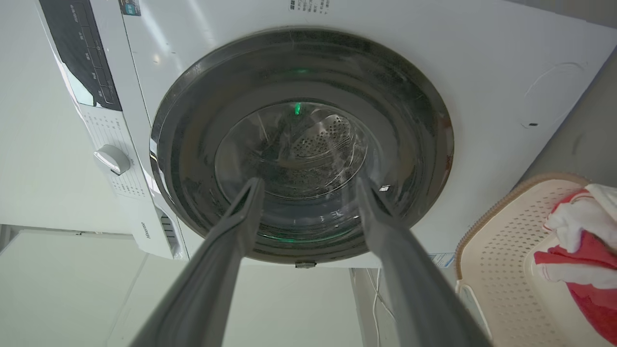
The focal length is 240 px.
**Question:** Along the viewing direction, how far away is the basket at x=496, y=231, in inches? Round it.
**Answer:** Depth: 17 inches.

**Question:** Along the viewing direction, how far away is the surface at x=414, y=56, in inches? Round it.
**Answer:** Depth: 13 inches.

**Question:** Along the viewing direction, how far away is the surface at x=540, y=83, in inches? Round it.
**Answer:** Depth: 15 inches.

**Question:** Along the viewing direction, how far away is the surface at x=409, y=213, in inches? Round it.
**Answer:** Depth: 18 inches.

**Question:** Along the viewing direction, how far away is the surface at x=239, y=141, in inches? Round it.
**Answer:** Depth: 16 inches.

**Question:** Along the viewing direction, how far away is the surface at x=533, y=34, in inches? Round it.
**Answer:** Depth: 13 inches.

